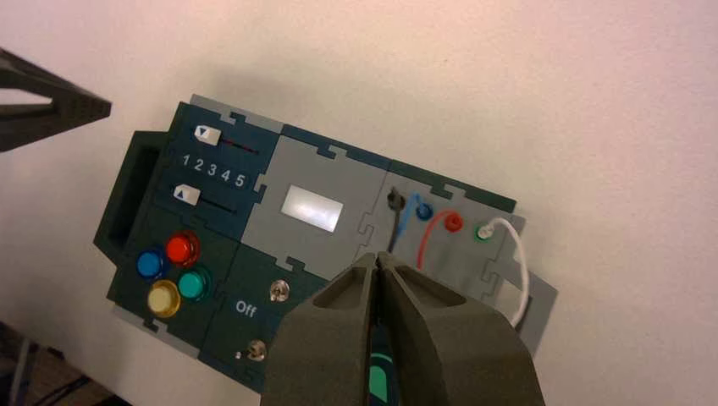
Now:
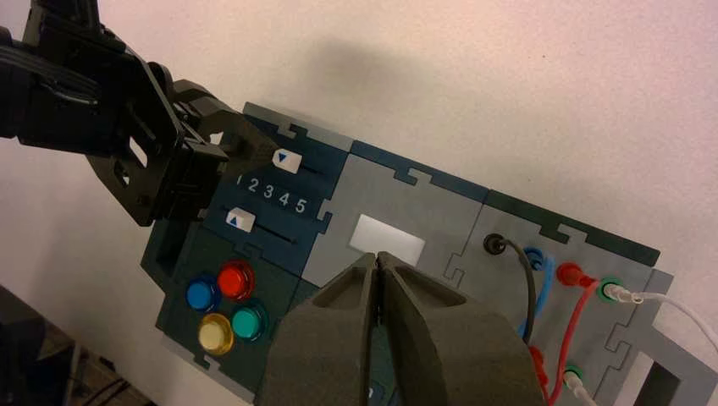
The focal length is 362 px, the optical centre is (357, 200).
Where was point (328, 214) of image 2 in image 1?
[263, 186]
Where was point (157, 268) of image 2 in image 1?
[109, 244]
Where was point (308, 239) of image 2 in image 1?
[246, 209]
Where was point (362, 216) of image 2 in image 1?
[292, 187]
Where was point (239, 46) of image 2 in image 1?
[190, 50]
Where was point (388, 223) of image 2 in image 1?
[312, 191]
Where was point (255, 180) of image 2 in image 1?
[200, 160]
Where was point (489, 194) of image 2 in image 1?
[392, 163]
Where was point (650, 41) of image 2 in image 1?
[523, 48]
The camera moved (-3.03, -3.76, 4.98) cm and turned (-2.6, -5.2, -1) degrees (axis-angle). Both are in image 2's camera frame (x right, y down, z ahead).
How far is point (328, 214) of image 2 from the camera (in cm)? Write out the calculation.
In image 1: (263, 186)
Lens distortion: small
Corrected for the turn = (263, 186) rotated by (2.6, 5.2, 1) degrees = (298, 169)
Parallax in y = 169 - 214 = -45 px
Pixels from centre = 169 - 200 = -31 px
Depth = (focal length × move down - pixels from centre × move ahead) / parallax = (362 × (-3.76) - (-31) × 4.98) / (-45) = (-1361.12 - (-154.38)) / (-45) = -1206.74 / (-45) = 26.8 cm
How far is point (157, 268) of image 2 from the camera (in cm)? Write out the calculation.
In image 1: (109, 244)
Lens distortion: small
Corrected for the turn = (109, 244) rotated by (2.6, 5.2, 1) degrees = (155, 222)
Parallax in y = 222 - 268 = -46 px
Pixels from centre = 222 - 200 = 22 px
Depth = (focal length × move down - pixels from centre × move ahead) / parallax = (362 × (-3.76) - 22 × 4.98) / (-46) = (-1361.12 - 109.56) / (-46) = -1470.68 / (-46) = 32.0 cm
